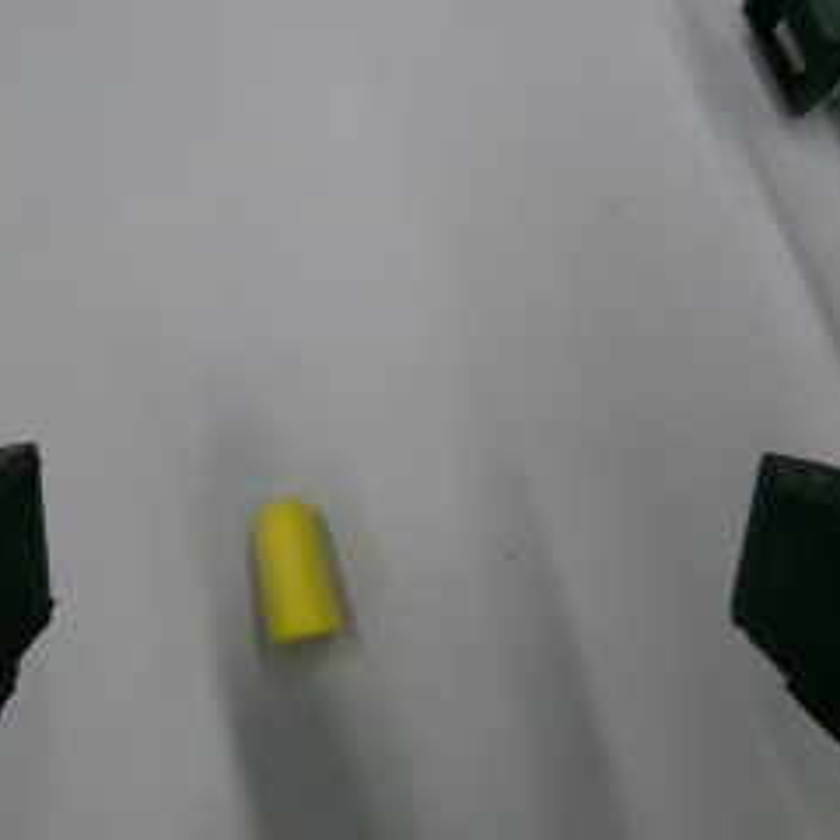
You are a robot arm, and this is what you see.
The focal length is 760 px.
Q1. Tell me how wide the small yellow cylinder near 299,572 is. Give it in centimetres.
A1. Around 1.1 centimetres

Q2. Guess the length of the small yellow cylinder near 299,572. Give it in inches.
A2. Around 1.0 inches

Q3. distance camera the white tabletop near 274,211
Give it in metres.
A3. Around 0.157 metres

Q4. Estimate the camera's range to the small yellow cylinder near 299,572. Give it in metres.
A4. Around 0.126 metres

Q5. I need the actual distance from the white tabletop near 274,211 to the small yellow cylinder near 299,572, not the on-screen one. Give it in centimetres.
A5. Around 7.5 centimetres

